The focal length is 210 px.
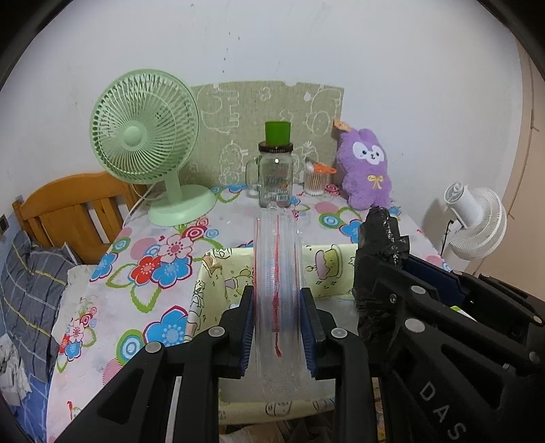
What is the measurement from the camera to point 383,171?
45.0 cm

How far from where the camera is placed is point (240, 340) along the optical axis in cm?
7.3

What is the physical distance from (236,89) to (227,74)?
0.163 ft

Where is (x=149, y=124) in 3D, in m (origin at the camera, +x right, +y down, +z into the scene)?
(-0.197, -0.180, 0.250)

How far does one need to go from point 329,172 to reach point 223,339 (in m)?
0.46

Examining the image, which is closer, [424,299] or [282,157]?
[424,299]

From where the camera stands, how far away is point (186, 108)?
0.27m

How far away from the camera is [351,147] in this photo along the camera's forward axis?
457mm

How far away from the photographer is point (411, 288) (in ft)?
0.24

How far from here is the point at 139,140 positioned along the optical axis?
0.852 ft

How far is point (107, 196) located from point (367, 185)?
75.1 centimetres

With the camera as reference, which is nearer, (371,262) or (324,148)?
(371,262)

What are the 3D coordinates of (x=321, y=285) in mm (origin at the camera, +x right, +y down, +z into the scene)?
(56, 57, 243)

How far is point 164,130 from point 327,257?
30.7 centimetres

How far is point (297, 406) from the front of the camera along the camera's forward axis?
0.10m

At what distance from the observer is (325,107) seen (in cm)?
45.7

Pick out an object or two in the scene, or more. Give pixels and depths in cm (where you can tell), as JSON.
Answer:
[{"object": "toothpick holder", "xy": [314, 179], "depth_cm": 49.9}, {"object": "purple plush bunny", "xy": [366, 170], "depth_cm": 44.5}, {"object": "white fan", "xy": [477, 218]}, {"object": "green fan", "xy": [146, 153], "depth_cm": 28.2}, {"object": "yellow fabric storage box", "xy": [218, 272], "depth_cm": 21.4}, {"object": "flowered tablecloth", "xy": [143, 272], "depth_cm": 30.9}]

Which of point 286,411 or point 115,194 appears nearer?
point 286,411
